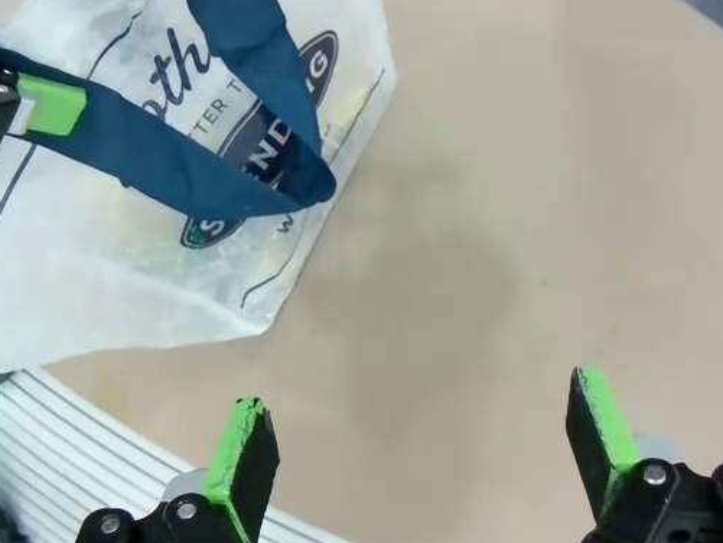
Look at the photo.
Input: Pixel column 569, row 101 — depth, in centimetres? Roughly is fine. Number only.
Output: 40
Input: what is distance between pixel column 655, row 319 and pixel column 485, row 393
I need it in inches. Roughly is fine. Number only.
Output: 6
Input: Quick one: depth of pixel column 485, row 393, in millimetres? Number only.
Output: 415
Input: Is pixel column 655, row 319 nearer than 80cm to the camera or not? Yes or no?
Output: Yes.
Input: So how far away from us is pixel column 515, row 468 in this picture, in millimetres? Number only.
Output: 413
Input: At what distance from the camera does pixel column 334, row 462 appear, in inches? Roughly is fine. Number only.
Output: 17
